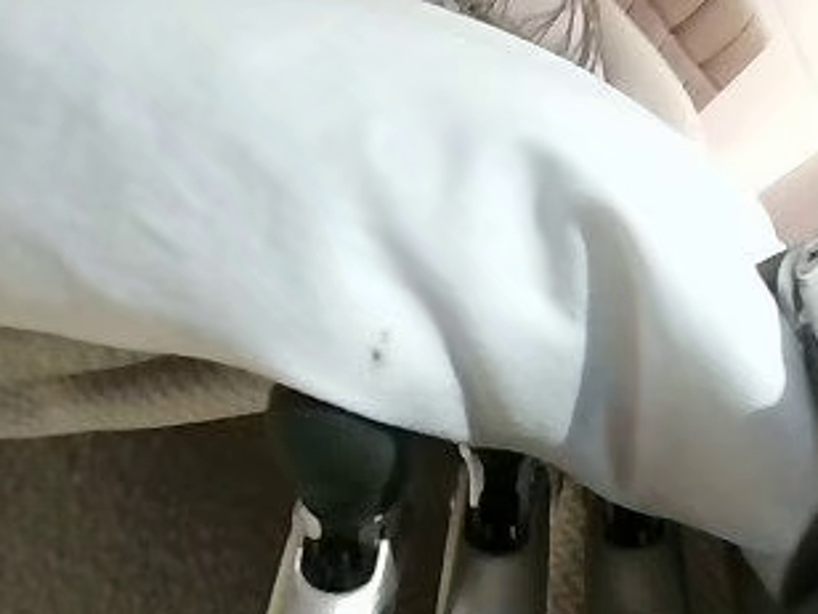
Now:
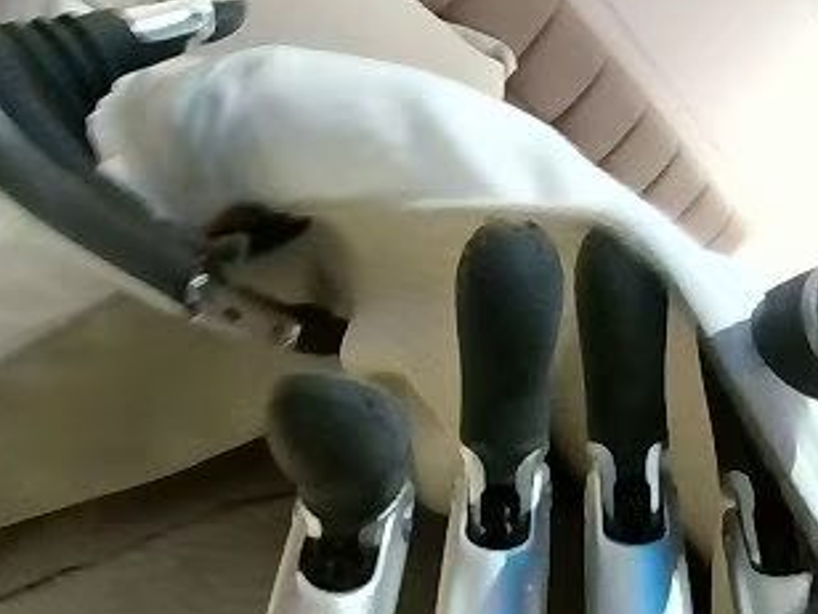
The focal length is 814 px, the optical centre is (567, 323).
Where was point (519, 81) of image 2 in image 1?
out of view
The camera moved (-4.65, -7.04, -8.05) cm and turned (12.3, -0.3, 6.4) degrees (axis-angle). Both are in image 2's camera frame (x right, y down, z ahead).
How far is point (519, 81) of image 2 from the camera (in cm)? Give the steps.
Match in image 1: out of view, so can't triangulate
Estimated depth ≈ 170.7 cm
